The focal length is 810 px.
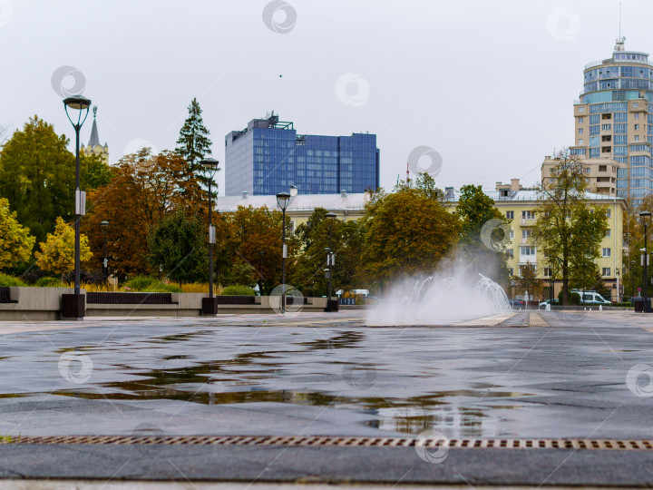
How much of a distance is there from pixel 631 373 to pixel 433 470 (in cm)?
639

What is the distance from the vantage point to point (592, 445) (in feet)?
16.3

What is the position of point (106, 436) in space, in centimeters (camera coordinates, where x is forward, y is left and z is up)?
(544, 148, -128)

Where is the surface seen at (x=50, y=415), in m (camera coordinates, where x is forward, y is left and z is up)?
(6.47, 2.20, -1.36)

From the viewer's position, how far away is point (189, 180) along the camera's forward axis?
66423 mm

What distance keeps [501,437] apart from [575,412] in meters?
1.48

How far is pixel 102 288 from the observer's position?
38316mm

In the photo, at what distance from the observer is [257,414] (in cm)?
638

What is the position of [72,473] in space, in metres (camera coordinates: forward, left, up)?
(4.31, 1.35, -1.21)

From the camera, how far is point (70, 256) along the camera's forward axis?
207 feet

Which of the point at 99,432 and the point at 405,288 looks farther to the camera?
the point at 405,288

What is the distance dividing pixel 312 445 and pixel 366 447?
1.12 ft

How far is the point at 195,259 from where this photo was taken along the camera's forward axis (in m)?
47.6

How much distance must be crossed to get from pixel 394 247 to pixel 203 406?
211 feet

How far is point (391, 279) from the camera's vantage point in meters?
71.4

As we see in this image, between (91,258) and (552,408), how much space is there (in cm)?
5858

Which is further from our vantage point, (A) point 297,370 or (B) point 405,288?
(B) point 405,288

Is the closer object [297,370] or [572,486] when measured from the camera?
[572,486]

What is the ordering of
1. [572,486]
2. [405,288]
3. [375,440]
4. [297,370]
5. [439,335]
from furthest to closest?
[405,288], [439,335], [297,370], [375,440], [572,486]

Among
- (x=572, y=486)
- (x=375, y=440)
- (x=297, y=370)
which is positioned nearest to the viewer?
(x=572, y=486)

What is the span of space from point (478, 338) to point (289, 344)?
4440mm

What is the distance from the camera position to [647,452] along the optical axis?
15.6 ft

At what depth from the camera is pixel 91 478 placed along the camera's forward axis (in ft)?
13.7
